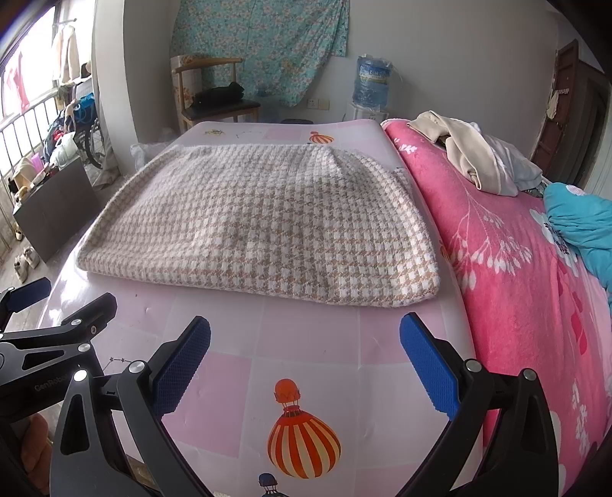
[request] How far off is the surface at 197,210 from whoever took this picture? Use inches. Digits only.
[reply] 10.3
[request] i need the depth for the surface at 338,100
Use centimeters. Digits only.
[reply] 156.5
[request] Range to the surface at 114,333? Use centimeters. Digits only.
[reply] 19.1
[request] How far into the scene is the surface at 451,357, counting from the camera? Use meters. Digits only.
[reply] 0.066
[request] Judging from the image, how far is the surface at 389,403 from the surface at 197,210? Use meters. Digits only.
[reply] 0.293
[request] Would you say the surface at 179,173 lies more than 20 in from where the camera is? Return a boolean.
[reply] false
